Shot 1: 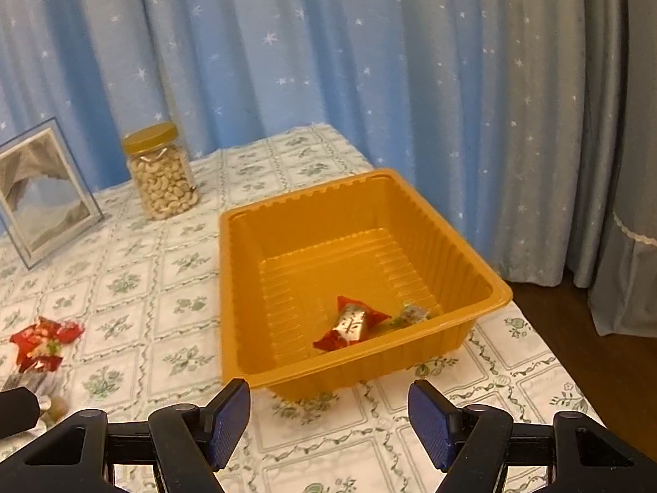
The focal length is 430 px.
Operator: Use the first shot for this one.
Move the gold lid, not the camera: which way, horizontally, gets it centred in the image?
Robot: right
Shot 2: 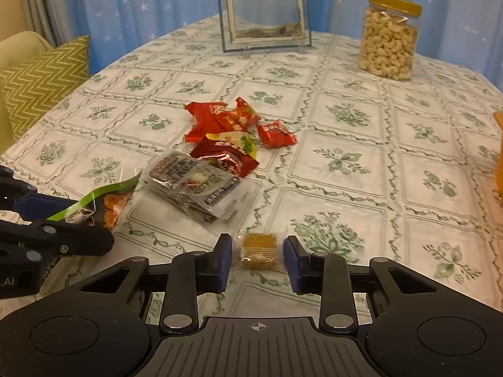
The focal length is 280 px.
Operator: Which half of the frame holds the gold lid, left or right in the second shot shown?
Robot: right
